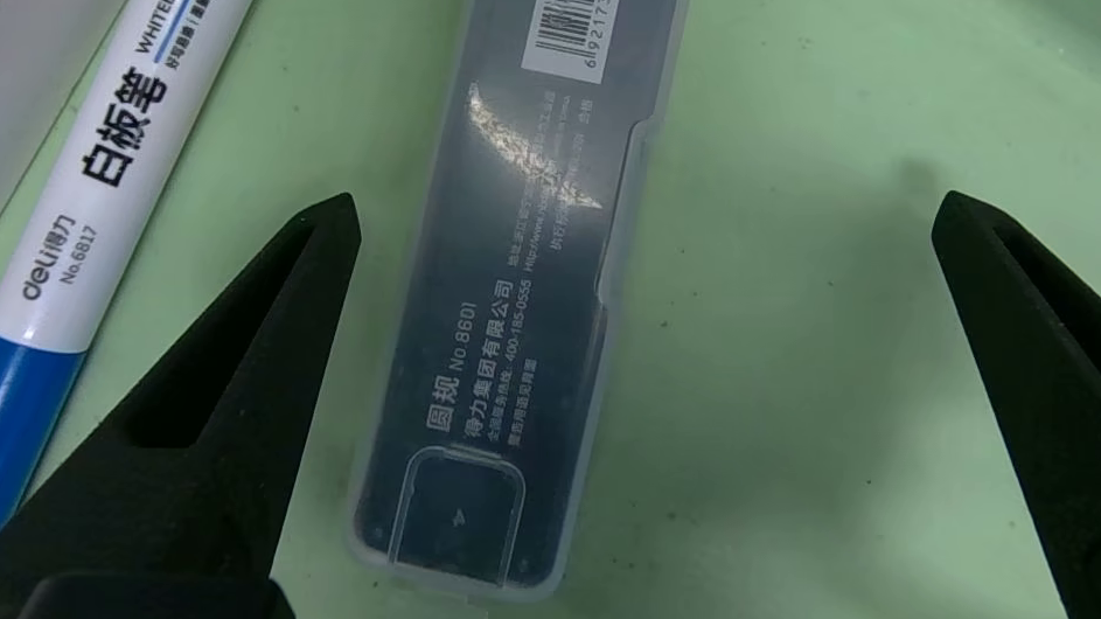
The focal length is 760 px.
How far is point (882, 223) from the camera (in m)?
0.138
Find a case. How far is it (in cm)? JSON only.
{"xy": [525, 222], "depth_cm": 12.3}
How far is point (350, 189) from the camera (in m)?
0.136
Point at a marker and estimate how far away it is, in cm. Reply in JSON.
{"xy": [105, 175], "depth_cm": 12.1}
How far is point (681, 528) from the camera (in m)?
0.133
